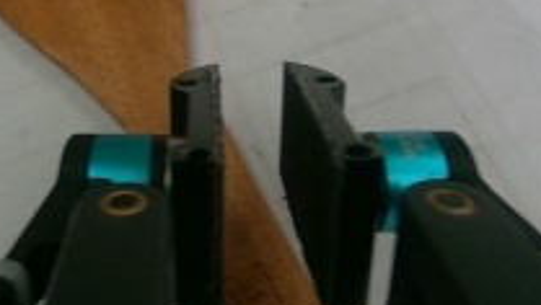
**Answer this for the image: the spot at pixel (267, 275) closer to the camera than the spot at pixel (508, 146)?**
Yes

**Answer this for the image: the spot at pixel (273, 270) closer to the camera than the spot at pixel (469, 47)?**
Yes

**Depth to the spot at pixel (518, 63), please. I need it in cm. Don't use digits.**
Fifteen centimetres

